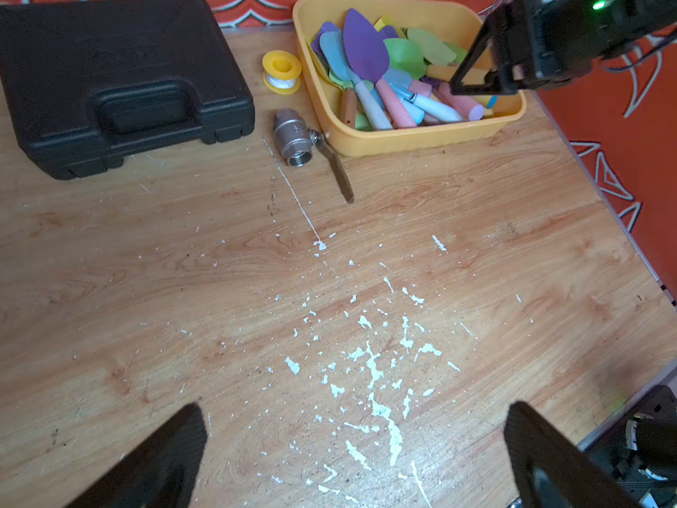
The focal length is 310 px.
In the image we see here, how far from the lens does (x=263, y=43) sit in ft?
1.642

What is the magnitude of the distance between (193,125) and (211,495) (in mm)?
367

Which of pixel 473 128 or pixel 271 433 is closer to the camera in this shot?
pixel 271 433

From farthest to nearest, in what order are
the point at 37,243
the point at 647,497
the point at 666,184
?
the point at 666,184 > the point at 647,497 > the point at 37,243

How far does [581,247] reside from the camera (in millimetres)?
499

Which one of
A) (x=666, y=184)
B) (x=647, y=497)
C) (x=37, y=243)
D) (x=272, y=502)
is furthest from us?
(x=666, y=184)

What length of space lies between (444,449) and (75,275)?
1.444 feet

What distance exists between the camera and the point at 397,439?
1.139 feet

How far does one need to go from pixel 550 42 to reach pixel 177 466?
37.1cm

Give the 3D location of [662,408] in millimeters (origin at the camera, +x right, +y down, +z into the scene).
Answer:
(465, 208, 422)

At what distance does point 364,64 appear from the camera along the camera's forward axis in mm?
473

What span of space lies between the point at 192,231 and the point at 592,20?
1.416 ft

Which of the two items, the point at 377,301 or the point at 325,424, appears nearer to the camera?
the point at 325,424

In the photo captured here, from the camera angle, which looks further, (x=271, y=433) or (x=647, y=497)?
(x=647, y=497)

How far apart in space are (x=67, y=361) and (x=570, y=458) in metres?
0.398

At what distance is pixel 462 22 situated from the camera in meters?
0.535

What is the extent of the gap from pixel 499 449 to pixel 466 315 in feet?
0.497

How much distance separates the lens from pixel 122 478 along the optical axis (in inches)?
2.84

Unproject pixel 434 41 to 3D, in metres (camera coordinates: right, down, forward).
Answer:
(0.174, -0.360, 0.535)

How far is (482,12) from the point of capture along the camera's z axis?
0.693 meters

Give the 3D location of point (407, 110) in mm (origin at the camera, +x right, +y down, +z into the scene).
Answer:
(107, -207, 460)

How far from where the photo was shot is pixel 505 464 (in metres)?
0.361

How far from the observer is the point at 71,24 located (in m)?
0.357
